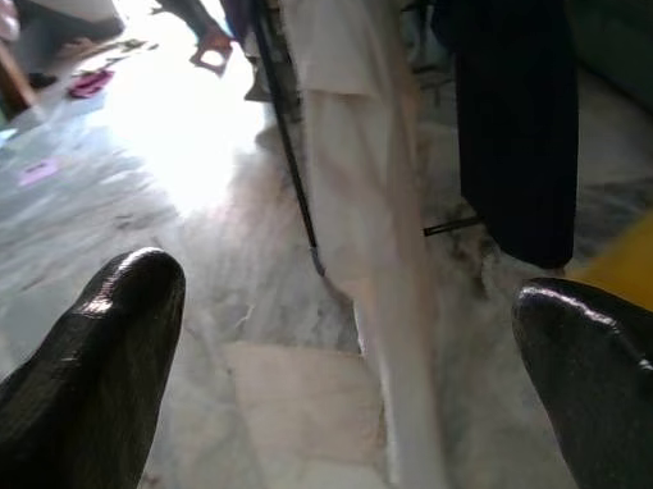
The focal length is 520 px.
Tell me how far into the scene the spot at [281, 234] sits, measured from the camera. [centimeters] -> It's 126.6 centimeters away.
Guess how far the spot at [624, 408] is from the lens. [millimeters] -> That's 70 millimeters.
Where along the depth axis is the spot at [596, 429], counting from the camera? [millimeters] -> Looks like 76 millimeters.
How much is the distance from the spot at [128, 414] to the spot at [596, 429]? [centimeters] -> Somewhere around 6.8 centimeters.
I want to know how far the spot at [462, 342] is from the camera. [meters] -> I'd estimate 0.941 meters.
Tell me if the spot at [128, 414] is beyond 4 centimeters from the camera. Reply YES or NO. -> YES
